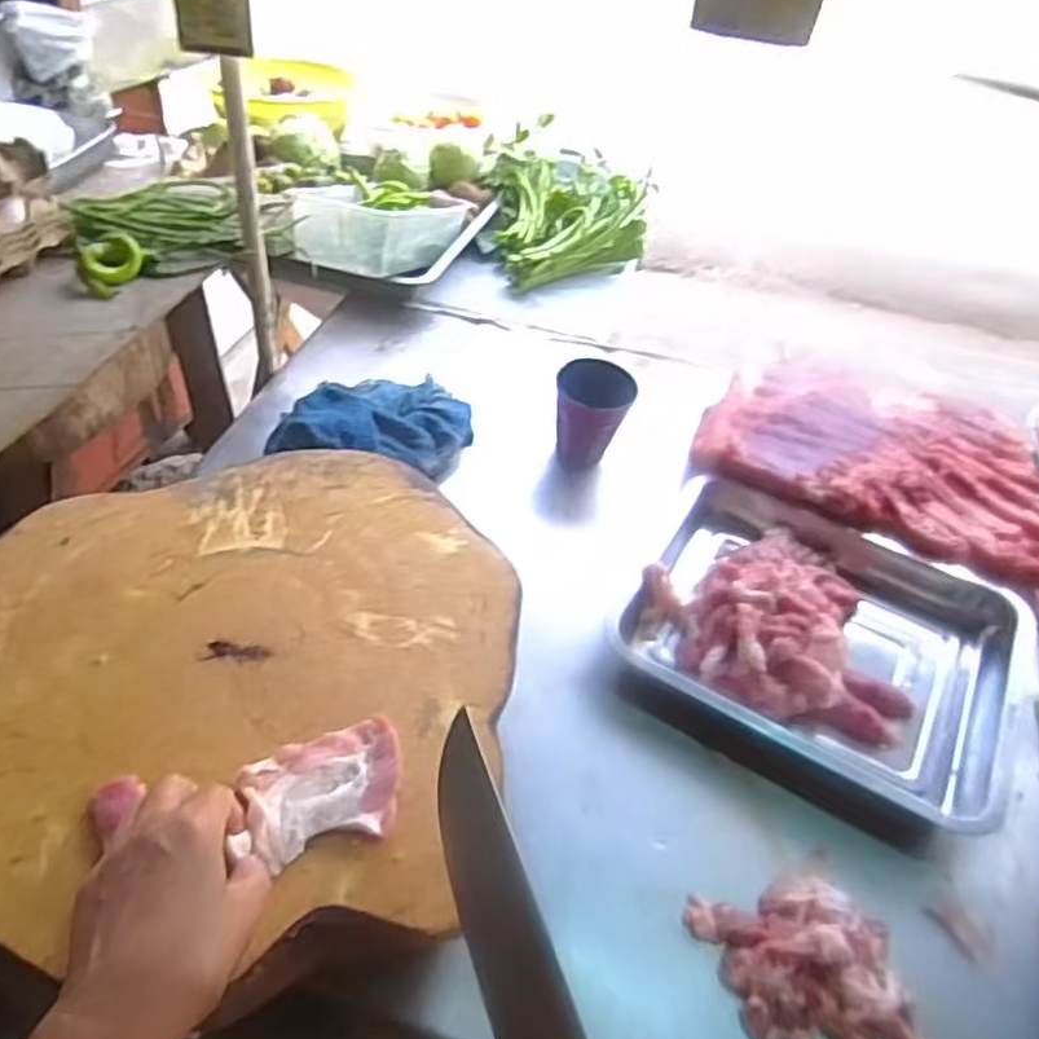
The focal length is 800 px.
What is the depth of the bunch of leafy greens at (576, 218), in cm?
118.6
